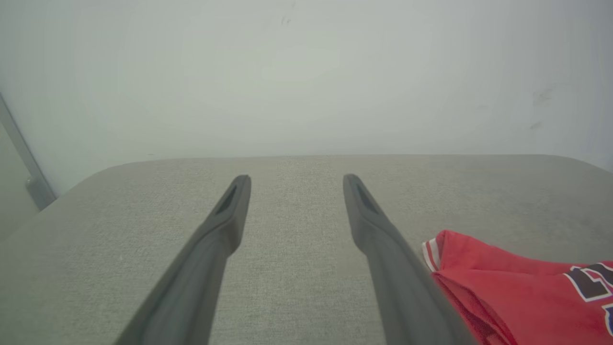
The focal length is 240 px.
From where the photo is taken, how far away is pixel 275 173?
0.42 m

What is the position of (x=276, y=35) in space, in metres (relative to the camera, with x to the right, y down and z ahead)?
(-0.066, -0.293, 0.535)

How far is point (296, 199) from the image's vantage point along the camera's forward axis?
34.5 cm

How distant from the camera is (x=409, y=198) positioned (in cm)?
34.7

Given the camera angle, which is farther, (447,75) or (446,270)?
(447,75)

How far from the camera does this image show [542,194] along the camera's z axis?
36.5cm

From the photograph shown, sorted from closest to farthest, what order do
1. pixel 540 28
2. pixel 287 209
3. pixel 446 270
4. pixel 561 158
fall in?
1. pixel 446 270
2. pixel 287 209
3. pixel 561 158
4. pixel 540 28

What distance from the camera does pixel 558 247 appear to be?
0.27 meters

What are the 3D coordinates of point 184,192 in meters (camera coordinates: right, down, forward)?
(-0.188, 0.045, 0.365)

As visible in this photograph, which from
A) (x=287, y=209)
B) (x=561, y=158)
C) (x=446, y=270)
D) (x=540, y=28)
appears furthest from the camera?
(x=540, y=28)

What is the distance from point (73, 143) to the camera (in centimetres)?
63.2

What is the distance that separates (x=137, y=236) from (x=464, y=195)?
457 millimetres

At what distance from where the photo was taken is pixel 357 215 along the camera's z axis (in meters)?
0.09

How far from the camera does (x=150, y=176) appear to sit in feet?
1.37

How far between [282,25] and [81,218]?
51.2 cm

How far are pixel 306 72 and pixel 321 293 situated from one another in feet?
1.63

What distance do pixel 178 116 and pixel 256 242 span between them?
0.48 m

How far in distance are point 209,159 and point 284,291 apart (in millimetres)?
337

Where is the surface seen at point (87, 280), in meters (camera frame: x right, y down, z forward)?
(-0.223, 0.120, 0.229)

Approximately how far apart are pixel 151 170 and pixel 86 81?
351 mm

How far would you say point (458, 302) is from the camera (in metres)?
0.21

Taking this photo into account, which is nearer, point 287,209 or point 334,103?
point 287,209
